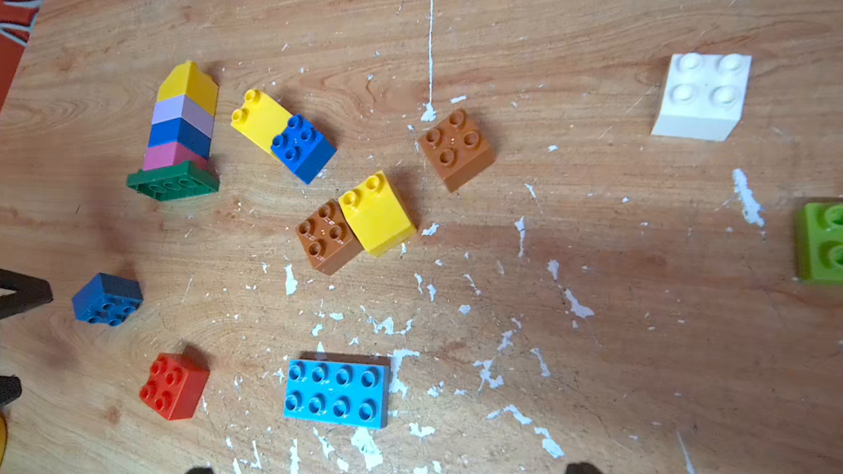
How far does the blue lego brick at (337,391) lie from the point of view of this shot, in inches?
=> 9.0 inches.
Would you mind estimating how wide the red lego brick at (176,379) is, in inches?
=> 1.5 inches.
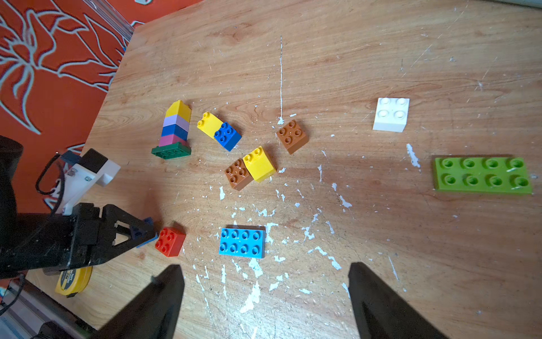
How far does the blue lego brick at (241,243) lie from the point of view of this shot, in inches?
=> 9.9 inches.
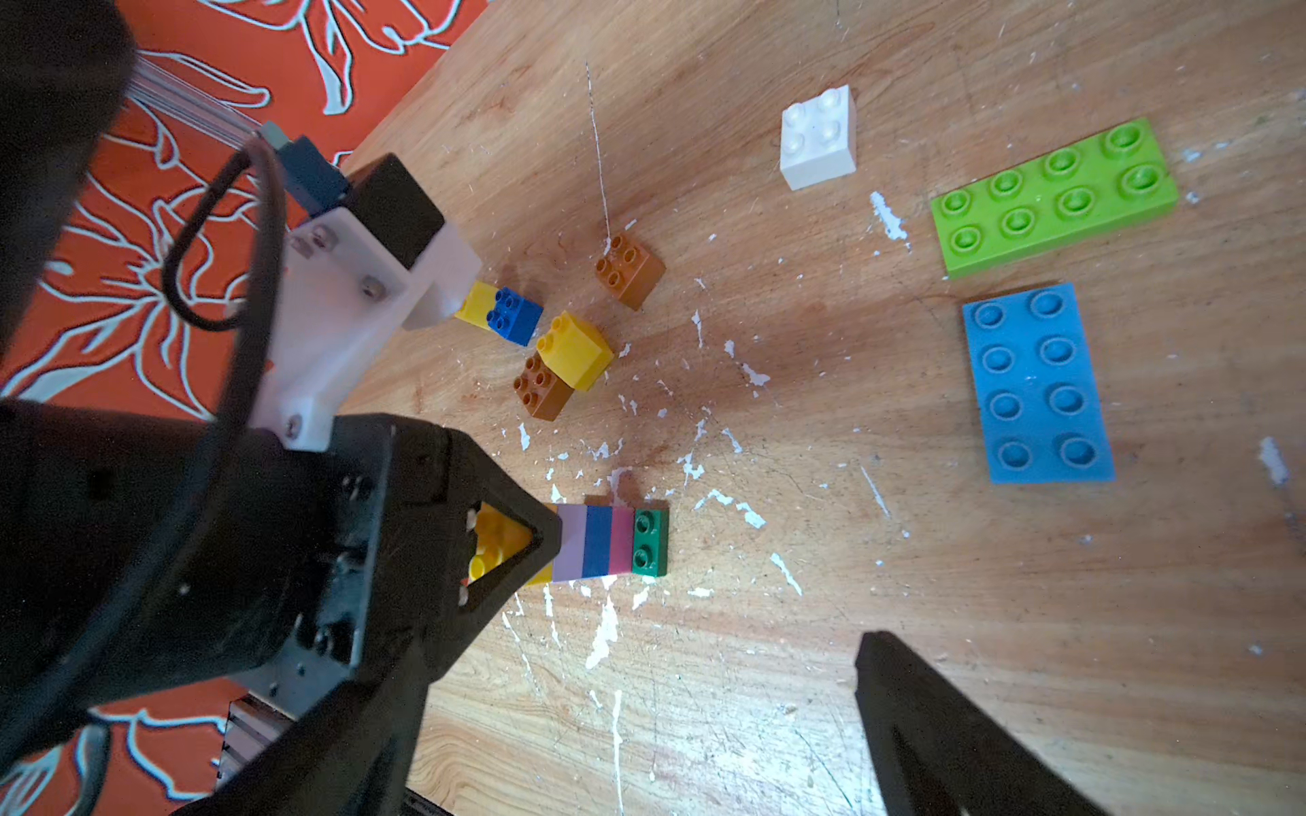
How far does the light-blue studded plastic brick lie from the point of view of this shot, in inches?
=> 6.3 inches.
